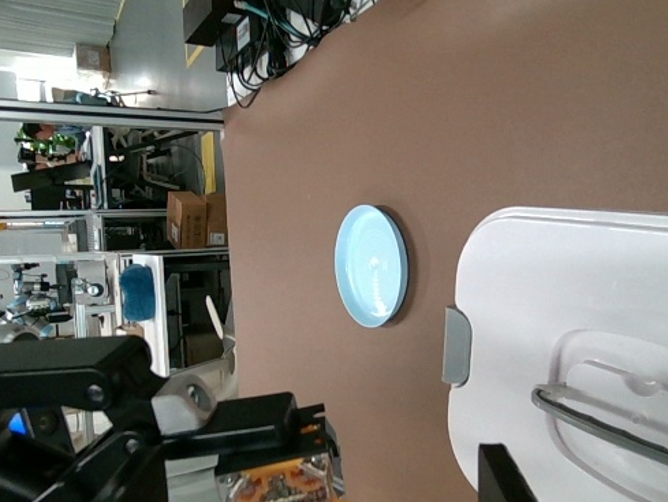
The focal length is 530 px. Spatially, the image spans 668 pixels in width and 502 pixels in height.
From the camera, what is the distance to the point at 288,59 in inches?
40.74

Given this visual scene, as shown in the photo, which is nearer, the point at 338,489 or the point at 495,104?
the point at 338,489

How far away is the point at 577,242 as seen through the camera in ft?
1.09

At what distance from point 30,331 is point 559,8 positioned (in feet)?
1.70

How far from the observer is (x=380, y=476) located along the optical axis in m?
0.82

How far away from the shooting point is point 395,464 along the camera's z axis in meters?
0.78

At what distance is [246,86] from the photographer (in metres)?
1.20

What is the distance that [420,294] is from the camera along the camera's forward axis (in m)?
0.72

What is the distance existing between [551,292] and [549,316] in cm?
1.7

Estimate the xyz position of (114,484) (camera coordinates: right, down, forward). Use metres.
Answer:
(-0.052, 0.056, 0.126)

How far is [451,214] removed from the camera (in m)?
0.65

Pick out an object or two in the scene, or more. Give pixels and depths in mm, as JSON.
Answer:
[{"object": "orange switch", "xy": [279, 499], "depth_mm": 158}]

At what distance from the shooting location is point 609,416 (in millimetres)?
315

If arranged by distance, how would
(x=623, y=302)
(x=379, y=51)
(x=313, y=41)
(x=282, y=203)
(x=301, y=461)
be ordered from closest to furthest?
(x=301, y=461)
(x=623, y=302)
(x=379, y=51)
(x=313, y=41)
(x=282, y=203)

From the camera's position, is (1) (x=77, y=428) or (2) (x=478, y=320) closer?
(1) (x=77, y=428)

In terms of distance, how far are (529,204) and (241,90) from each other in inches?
35.24

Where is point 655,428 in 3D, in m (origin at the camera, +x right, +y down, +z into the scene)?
(0.185, 0.102, 0.292)

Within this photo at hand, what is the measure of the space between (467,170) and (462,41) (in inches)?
5.96
